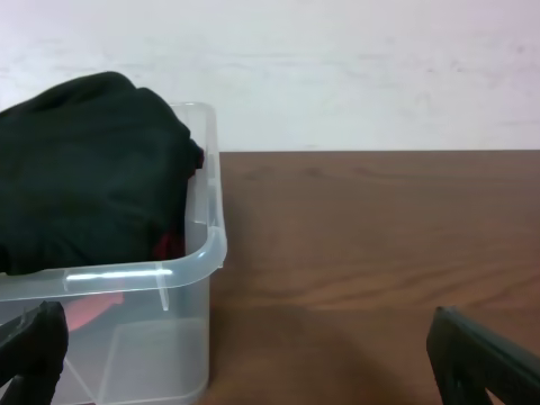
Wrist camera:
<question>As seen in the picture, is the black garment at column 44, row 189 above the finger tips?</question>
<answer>Yes.</answer>
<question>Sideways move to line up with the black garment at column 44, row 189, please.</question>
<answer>Left: 12.3 cm.</answer>
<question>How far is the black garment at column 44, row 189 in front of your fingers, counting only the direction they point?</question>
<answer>12.9 cm.</answer>
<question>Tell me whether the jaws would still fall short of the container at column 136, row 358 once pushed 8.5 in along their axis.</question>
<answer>No.</answer>
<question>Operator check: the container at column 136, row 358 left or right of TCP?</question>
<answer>Left.</answer>
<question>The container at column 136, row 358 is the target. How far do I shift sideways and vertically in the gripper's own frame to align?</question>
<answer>Left: 6.8 cm; down: 10.8 cm.</answer>
